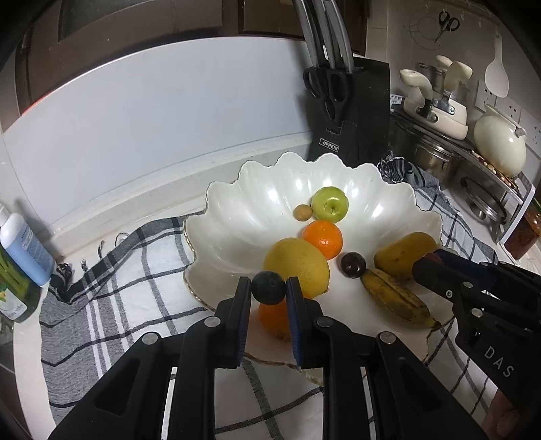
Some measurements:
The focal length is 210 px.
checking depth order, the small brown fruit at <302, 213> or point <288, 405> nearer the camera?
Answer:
Point <288, 405>.
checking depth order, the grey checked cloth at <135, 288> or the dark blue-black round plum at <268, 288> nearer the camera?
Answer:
The dark blue-black round plum.
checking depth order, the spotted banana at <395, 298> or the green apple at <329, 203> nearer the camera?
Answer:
The spotted banana.
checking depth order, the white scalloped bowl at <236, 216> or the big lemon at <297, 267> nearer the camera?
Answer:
The big lemon.
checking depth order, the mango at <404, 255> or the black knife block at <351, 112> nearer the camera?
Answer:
The mango.
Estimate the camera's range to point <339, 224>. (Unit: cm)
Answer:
26.8 cm.
